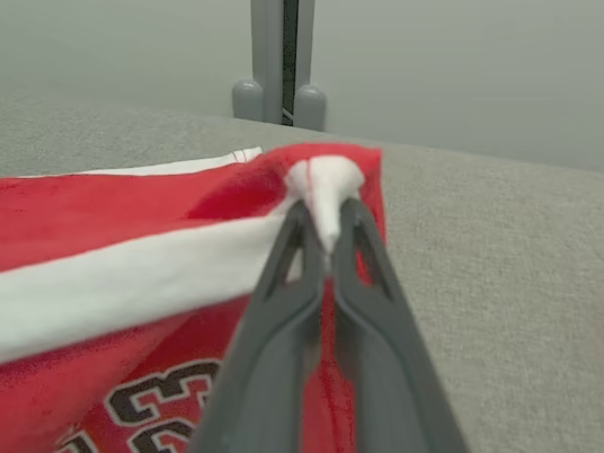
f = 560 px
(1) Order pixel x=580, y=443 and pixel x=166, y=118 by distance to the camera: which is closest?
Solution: pixel x=580, y=443
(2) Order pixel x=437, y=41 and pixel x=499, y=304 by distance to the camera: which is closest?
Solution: pixel x=499, y=304
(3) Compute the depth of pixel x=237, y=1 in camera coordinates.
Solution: 60.3 centimeters
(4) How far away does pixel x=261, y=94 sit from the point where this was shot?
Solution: 67.3 centimeters
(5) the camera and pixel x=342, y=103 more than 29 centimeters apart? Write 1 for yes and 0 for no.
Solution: 1
